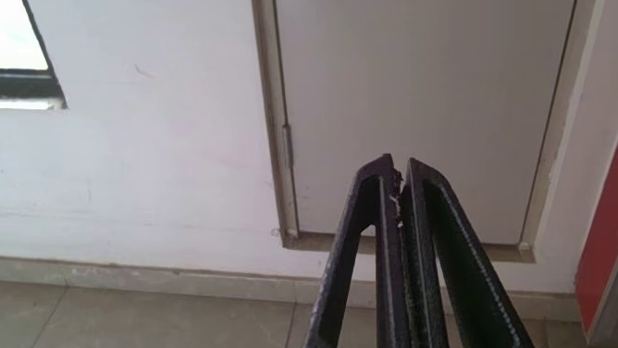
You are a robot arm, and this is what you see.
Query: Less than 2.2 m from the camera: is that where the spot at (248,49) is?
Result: yes
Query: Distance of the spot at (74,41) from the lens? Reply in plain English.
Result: Measured from the camera, the spot at (74,41) is 1.134 m away.
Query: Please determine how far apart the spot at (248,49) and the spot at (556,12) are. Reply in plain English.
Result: As the crow flies, the spot at (248,49) to the spot at (556,12) is 0.532 m.
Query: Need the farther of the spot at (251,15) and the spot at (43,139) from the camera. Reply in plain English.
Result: Of the spot at (251,15) and the spot at (43,139), the one with the larger depth is the spot at (43,139).
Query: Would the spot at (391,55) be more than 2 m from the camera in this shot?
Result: no
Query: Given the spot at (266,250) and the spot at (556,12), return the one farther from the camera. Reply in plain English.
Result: Seen from the camera, of the spot at (266,250) and the spot at (556,12) the further one is the spot at (266,250).
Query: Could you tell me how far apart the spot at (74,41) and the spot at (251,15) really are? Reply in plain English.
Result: The Euclidean distance from the spot at (74,41) to the spot at (251,15) measures 0.342 m.
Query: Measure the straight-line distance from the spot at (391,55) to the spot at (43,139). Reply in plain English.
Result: The spot at (391,55) and the spot at (43,139) are 0.753 m apart.
